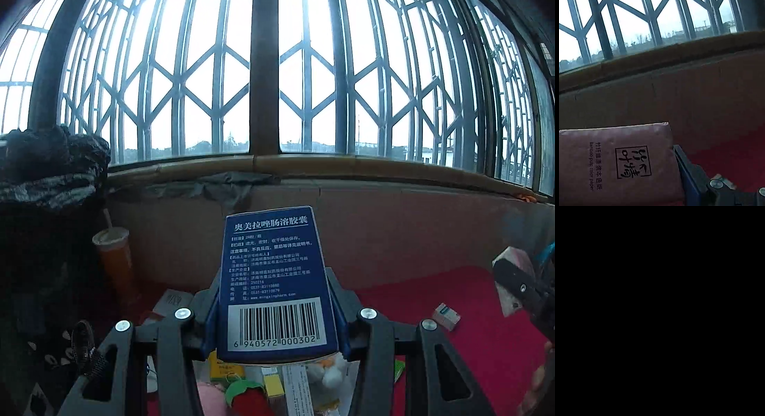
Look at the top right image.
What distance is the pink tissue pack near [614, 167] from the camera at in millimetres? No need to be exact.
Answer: ~87 mm
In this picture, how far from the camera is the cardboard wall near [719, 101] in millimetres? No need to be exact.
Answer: ~517 mm
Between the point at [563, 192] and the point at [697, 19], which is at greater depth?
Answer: The point at [697, 19]
